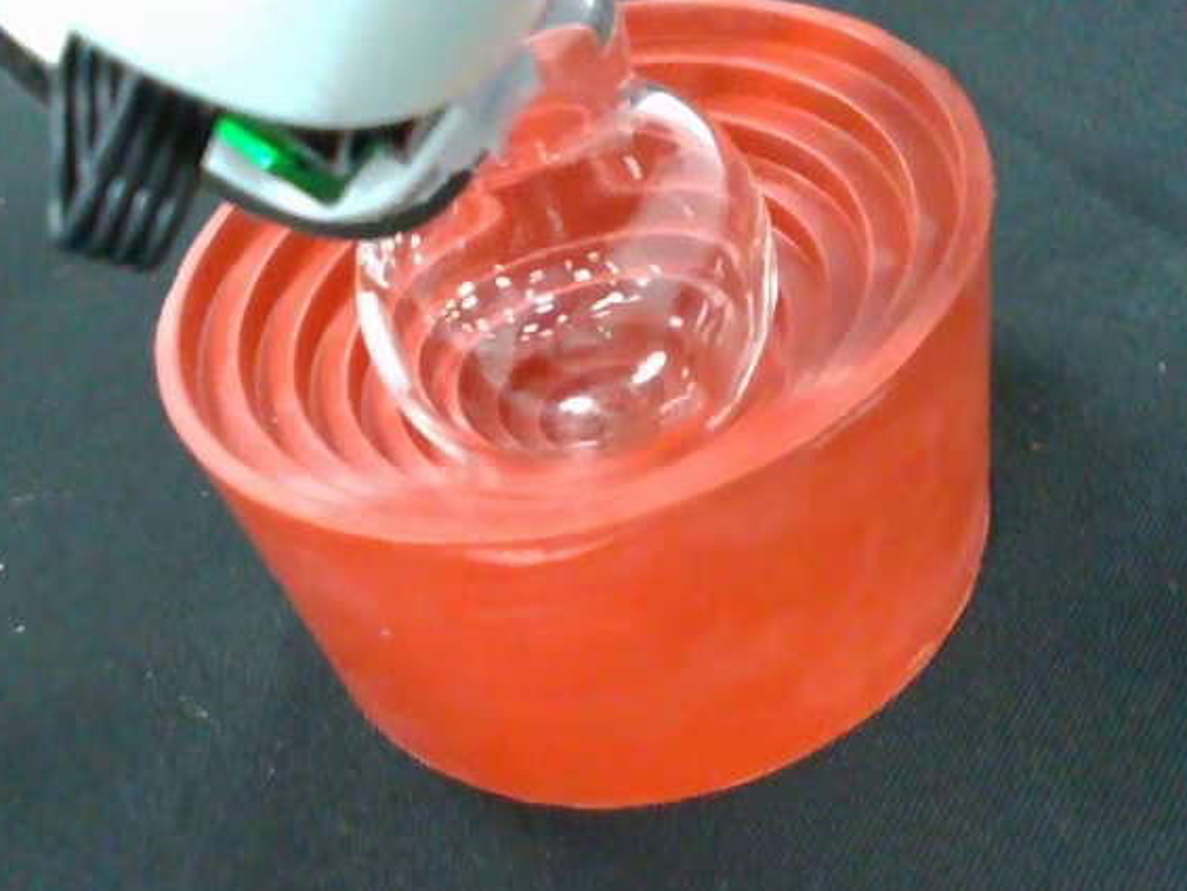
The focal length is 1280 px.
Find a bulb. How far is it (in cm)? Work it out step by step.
Position in the image: (576, 312)
Edges: (445, 451), (715, 129)
Apparent size = √((715 - 445)² + (451 - 129)²) = 420 px
Actual size ≈ 4.7 cm
Depth = focal length × actual size / apparent size = 1280 × 4.7 / 420 = 14.3 cm
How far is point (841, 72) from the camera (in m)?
0.16
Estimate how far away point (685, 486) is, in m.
0.11
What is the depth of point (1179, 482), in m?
0.16
